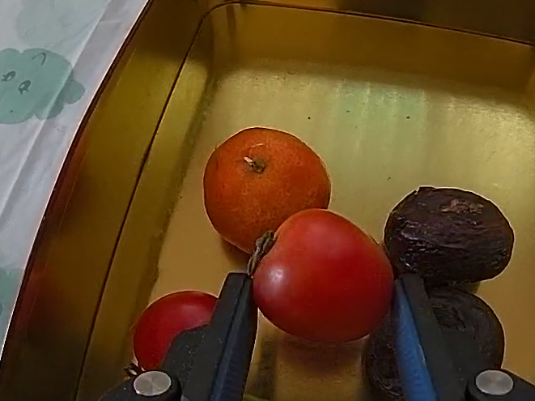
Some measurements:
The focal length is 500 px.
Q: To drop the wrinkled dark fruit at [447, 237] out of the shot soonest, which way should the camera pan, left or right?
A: left
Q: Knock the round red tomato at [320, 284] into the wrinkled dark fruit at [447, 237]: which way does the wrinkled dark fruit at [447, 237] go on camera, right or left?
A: right
